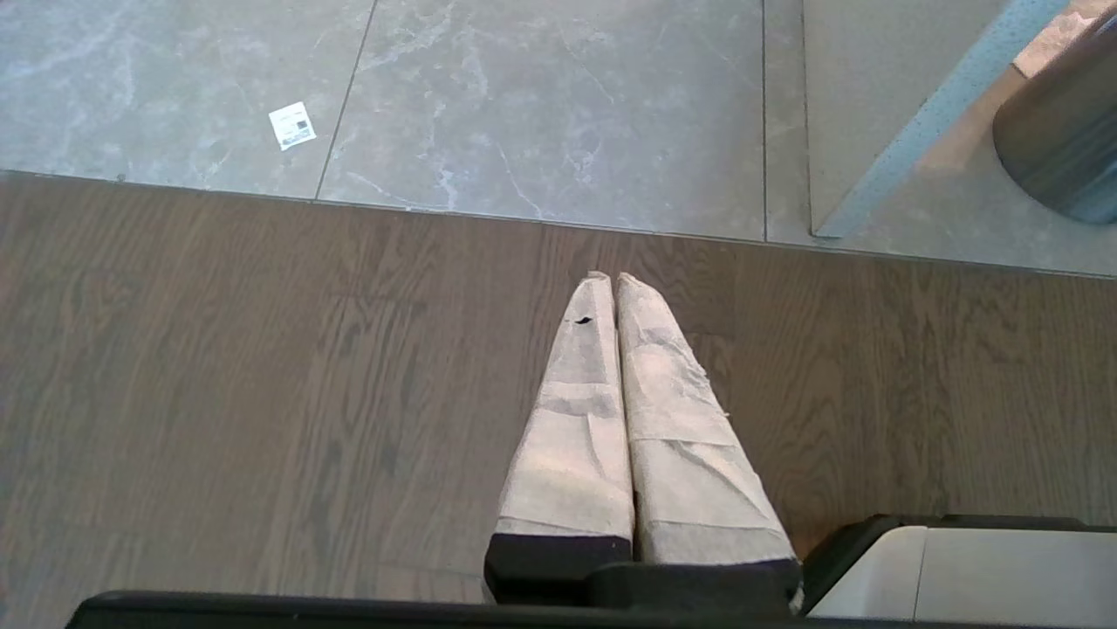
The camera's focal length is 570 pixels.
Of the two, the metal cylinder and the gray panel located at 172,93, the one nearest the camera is the metal cylinder.
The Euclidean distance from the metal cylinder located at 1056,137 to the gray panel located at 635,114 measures 548 mm.
